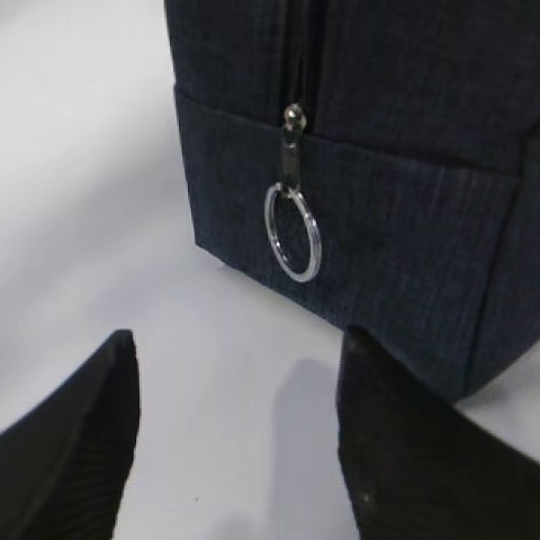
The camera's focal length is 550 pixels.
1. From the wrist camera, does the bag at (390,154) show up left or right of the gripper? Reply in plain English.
Horizontally, the bag at (390,154) is offset from the gripper to the right.
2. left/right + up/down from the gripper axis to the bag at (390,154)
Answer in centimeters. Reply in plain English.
In the gripper's frame, pointing the fingers straight at the bag at (390,154) calls for a shift of 4.0 cm to the right and 3.7 cm up.
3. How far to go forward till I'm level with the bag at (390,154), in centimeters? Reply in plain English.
Along the tool axis, the bag at (390,154) sits beyond the tool tip by 3.6 cm.
